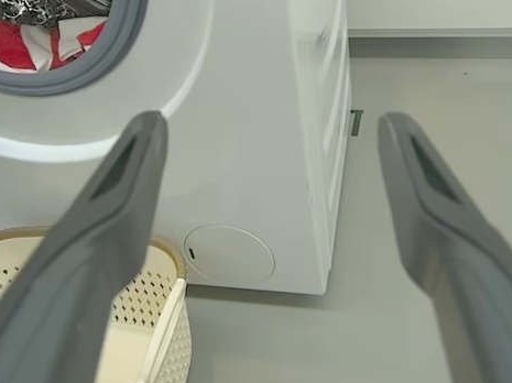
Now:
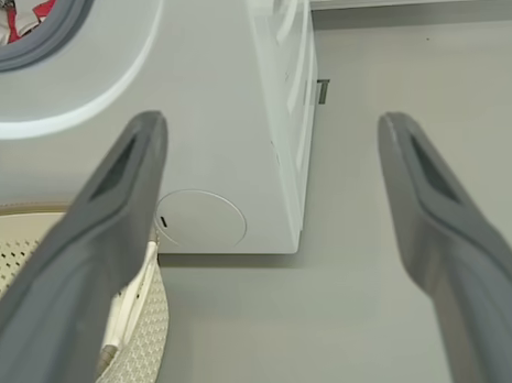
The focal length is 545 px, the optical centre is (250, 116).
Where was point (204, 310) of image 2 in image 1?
[229, 347]
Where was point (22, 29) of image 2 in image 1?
[65, 54]
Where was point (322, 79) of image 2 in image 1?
[355, 110]
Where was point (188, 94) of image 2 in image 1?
[226, 130]
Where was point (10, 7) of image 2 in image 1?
[54, 30]
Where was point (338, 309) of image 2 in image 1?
[364, 355]
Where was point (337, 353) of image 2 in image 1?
out of view
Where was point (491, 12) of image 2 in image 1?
out of view
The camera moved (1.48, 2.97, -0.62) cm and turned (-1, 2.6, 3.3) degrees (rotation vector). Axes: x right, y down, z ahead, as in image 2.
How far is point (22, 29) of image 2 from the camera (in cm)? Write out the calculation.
Match in image 1: (65, 54)
Lens distortion: small
Without the rotation = (65, 54) rotated by (1, -2.6, -3.3) degrees = (33, 55)
Disparity in y = 55 - 29 = 26 px
Pixels from centre = 55 - 116 = -61 px
Depth = (focal length * move down - pixels from centre * move ahead) / disparity = (545 * 2.97 - (-61) * (-0.62)) / 26 = (1618.65 - 37.82) / 26 = 1580.83 / 26 = 60.8 cm
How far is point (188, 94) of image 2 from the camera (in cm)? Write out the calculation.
Match in image 1: (226, 130)
Lens distortion: small
Without the rotation = (226, 130) rotated by (1, -2.6, -3.3) degrees = (202, 123)
Disparity in y = 123 - 94 = 29 px
Pixels from centre = 123 - 116 = 7 px
Depth = (focal length * move down - pixels from centre * move ahead) / disparity = (545 * 2.97 - 7 * (-0.62)) / 29 = (1618.65 - (-4.34)) / 29 = 1622.99 / 29 = 56.0 cm
